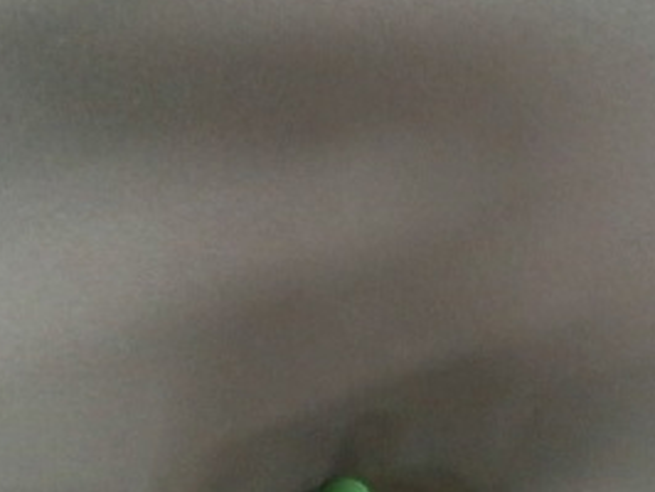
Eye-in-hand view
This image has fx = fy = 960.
The camera is separated from the spot at pixel 503,330 by 0.14 metres.
Looking through the camera, the spot at pixel 592,38 is about 0.13 metres away.
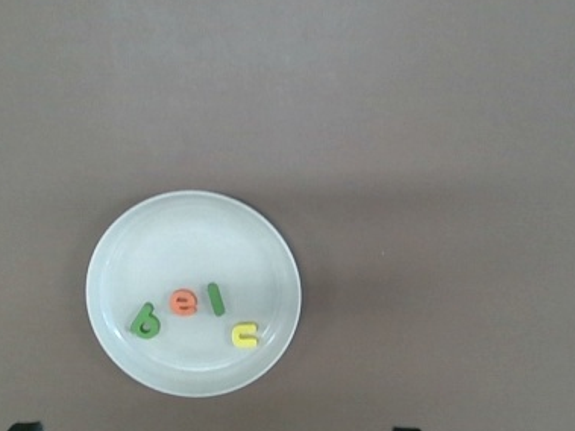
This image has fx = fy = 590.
The camera is separated from the spot at pixel 492,424 by 0.60 metres.
Looking through the camera, the spot at pixel 346,290 is about 0.57 metres away.
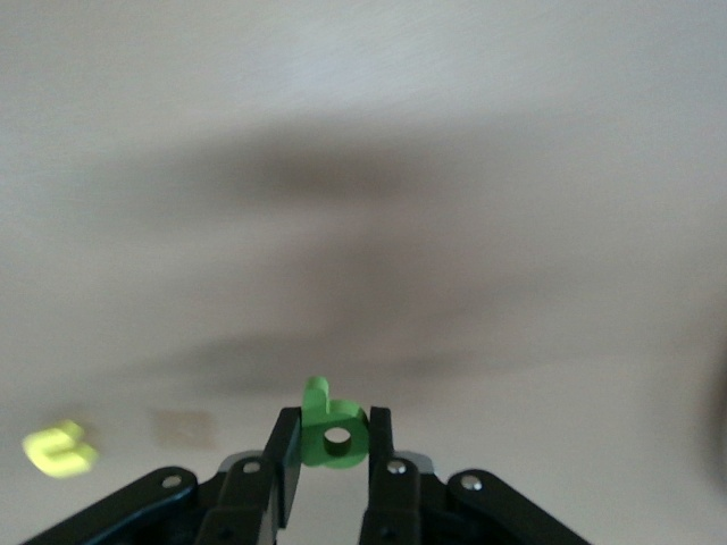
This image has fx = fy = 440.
The camera is separated from the spot at pixel 95,166 by 0.17 metres.
Looking through the camera, the spot at pixel 556,134 is about 0.17 metres away.
